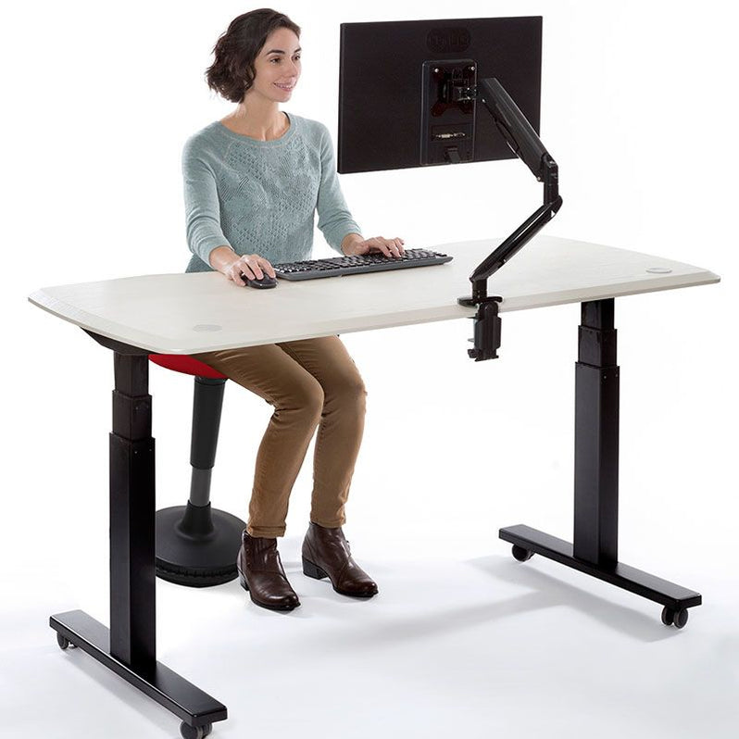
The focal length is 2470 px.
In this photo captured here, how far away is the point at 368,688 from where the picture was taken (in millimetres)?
4939

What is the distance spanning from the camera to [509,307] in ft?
16.2

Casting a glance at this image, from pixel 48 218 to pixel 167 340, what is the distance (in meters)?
3.36

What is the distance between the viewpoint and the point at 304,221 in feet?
18.7

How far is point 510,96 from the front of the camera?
519 cm

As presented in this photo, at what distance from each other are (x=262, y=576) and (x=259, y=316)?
1.01 m

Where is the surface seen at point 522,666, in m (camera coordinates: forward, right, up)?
(5.10, 0.32, -0.61)

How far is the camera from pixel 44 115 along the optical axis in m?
7.59

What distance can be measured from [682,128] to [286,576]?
315 centimetres

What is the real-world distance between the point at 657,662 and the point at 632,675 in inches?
4.4

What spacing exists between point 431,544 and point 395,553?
0.13m

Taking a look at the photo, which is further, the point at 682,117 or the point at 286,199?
the point at 682,117

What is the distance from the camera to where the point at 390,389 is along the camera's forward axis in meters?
7.80

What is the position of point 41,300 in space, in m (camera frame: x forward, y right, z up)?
(4.90, -0.65, 0.14)

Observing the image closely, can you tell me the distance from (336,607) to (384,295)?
35.4 inches

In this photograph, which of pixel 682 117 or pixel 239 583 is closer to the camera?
pixel 239 583

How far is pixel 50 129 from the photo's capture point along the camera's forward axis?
761 cm

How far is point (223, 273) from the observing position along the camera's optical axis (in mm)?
5246

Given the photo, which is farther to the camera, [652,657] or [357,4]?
[357,4]

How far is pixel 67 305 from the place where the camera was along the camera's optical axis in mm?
4790

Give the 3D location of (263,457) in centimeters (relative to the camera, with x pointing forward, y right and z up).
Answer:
(544, -23, -19)
